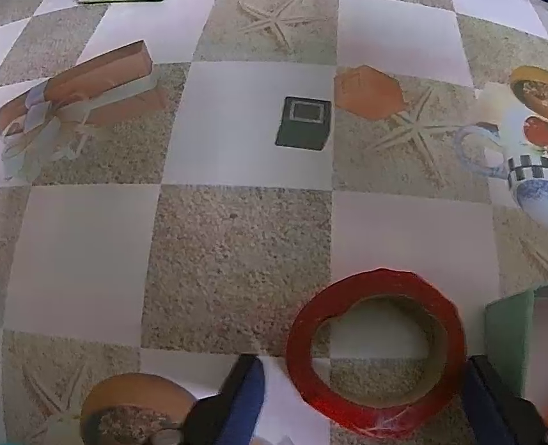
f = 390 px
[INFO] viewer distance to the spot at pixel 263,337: 13.0 cm
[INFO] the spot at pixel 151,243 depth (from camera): 14.3 cm
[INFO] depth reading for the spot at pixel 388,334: 12.8 cm
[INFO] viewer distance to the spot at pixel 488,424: 7.9 cm
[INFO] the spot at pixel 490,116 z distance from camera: 16.0 cm
